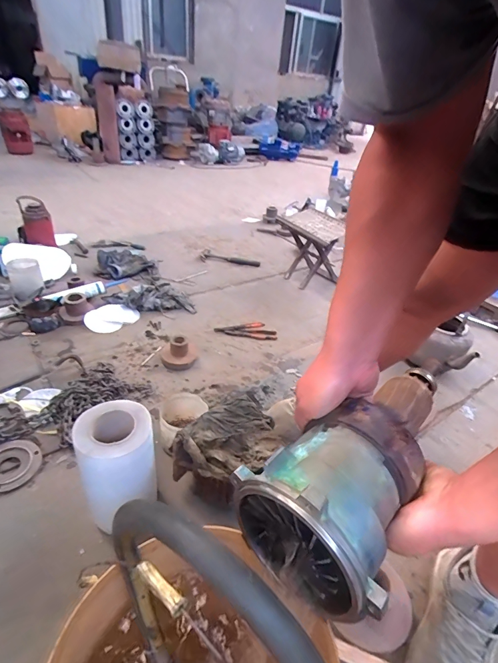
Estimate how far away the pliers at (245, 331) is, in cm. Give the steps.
Opposite edges: (214, 328), (277, 338)
Actual size across the view ≈ 24.8 cm
Size in pixels = sqrt((277 - 214)^2 + (338 - 328)^2) = 64 px
Focal length ≈ 370 px
Depth = focal length * actual size / size in pixels = 370 * 24.8 / 64 = 143.4 cm
